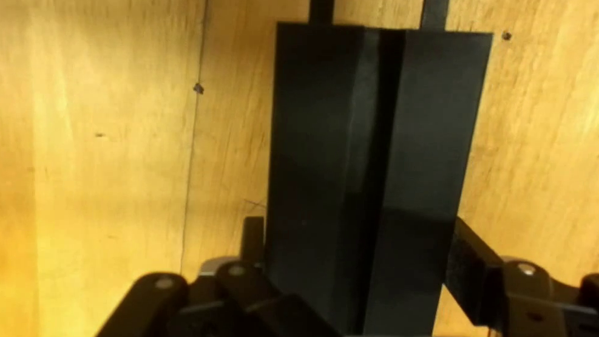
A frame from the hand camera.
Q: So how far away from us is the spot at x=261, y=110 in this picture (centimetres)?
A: 21.6 cm
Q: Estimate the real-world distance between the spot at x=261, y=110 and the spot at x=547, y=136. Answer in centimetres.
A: 14.5 cm
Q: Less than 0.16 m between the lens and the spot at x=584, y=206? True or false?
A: false
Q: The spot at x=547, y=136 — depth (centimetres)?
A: 23.5 cm
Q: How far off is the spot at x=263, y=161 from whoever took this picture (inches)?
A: 8.8 in
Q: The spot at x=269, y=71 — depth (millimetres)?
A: 210 mm
